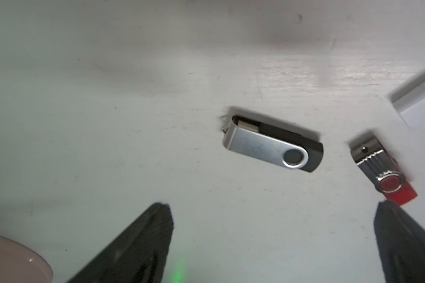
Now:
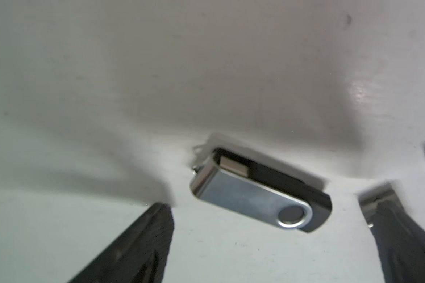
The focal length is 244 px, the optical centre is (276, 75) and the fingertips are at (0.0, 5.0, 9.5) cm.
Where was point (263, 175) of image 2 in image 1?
[269, 131]
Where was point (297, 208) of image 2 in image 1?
[296, 152]
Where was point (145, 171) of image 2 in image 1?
[194, 137]
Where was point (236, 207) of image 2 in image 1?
[253, 154]
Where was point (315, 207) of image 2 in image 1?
[309, 151]
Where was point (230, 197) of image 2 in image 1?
[248, 146]
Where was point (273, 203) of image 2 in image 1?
[278, 149]
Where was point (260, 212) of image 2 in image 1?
[270, 157]
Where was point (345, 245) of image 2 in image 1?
[351, 188]
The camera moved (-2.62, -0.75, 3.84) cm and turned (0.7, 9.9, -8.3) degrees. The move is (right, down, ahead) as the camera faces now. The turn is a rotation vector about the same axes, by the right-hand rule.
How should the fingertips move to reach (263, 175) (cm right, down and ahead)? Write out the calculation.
In image 1: (269, 131)
Lens distortion: small
Without the rotation = (269, 131) rotated by (-0.7, -9.9, 8.3) degrees = (218, 131)
Shift in x = 218 - 263 = -45 px
Pixels from centre = 218 - 276 = -58 px
Depth = (focal length * move right - pixels from centre * move ahead) / shift = (244 * (-2.62) - (-58) * 3.84) / (-45) = (-639.28 - (-222.72)) / (-45) = -416.56 / (-45) = 9.3 cm
Right of the camera ~ -0.5 cm
Down from the camera ~ 3.5 cm
From the fingertips = (right, down, depth) - fingertips = (-0.5, 3.5, 9.3) - (0.0, 5.0, 9.5) = (-0.5, -1.5, -0.2) cm
Is that point where the fingertips would close? maybe
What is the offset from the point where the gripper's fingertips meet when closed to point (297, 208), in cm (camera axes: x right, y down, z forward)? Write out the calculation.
In image 1: (296, 152)
Lens distortion: small
Without the rotation = (296, 152) rotated by (-0.7, -9.9, 8.3) degrees = (242, 155)
Shift in x = 242 - 297 = -55 px
Pixels from centre = 242 - 276 = -34 px
Depth = (focal length * move right - pixels from centre * move ahead) / shift = (244 * (-2.62) - (-34) * 3.84) / (-55) = (-639.28 - (-130.56)) / (-55) = -508.72 / (-55) = 9.2 cm
Right of the camera ~ 0.8 cm
Down from the camera ~ 4.7 cm
From the fingertips = (right, down, depth) - fingertips = (0.8, 4.7, 9.2) - (0.0, 5.0, 9.5) = (0.8, -0.3, -0.3) cm
Is that point where the fingertips would close? yes
